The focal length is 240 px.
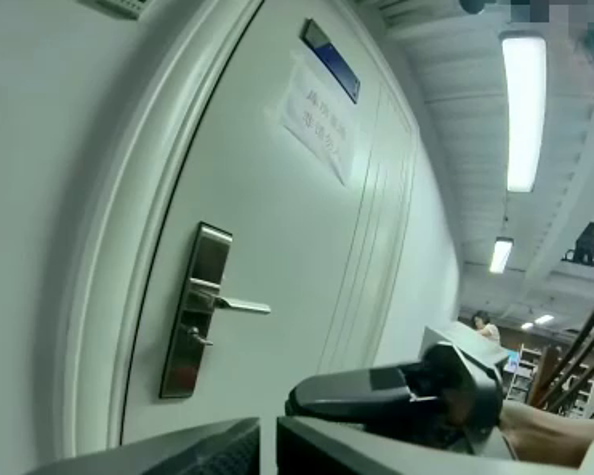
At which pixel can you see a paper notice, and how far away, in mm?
(324, 112), 698 mm

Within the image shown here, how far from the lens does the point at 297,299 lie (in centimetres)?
62.6

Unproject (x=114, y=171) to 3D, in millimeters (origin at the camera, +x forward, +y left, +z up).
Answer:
(290, 248, 106)

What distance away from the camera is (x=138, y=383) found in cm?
31.1

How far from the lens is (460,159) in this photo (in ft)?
6.67

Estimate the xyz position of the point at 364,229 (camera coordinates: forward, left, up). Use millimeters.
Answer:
(890, -243, 33)

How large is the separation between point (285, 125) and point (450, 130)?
183.1 cm

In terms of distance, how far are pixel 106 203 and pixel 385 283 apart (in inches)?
41.49

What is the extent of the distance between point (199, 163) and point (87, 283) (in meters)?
0.27

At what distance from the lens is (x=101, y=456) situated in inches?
1.55

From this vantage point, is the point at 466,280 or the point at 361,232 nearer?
the point at 361,232

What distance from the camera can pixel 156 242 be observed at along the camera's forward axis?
0.36 metres

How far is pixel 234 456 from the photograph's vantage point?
0.06 metres

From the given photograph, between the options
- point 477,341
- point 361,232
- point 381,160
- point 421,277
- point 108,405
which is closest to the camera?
point 477,341

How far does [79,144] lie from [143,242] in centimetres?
17.5

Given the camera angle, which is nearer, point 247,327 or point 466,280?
point 247,327

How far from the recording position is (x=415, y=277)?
1.53m

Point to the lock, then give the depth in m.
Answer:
(194, 314), 0.391 m

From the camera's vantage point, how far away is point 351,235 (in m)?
0.82
